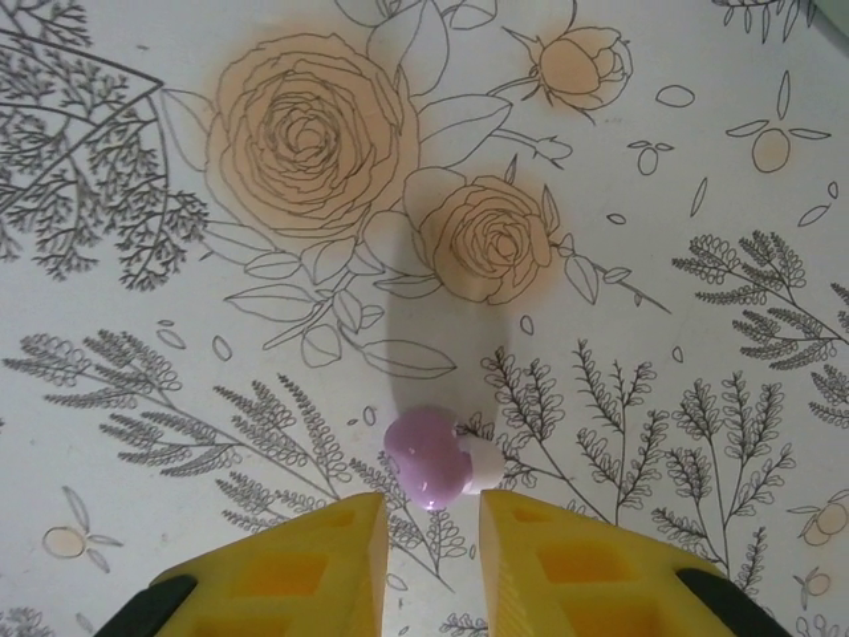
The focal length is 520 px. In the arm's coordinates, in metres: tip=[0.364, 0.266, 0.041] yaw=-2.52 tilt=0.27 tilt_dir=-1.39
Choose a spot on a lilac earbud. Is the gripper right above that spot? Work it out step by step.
Lilac earbud: pixel (438, 465)
Where the gripper would land: (426, 479)
Gap right in the image ≈ 0.003 m
Gap up in the image ≈ 0.002 m
Image right, in the arm's axes = (cos(yaw), sin(yaw)) = (cos(-2.52), sin(-2.52)) = (-0.813, -0.582)
Image up, in the arm's axes = (-sin(yaw), cos(yaw)) = (0.582, -0.813)
Move = gap right × image right + gap up × image up = 0.003 × (-0.813, -0.582) + 0.002 × (0.582, -0.813) = (-0.001, -0.003) m
New position = tip + move = (0.364, 0.266) + (-0.001, -0.003) = (0.363, 0.263) m
Distance to move = √((-0.001)² + (-0.003)²) = 0.003 m
Lined up (within 0.02 m)? 0.003 < 0.02, so yes
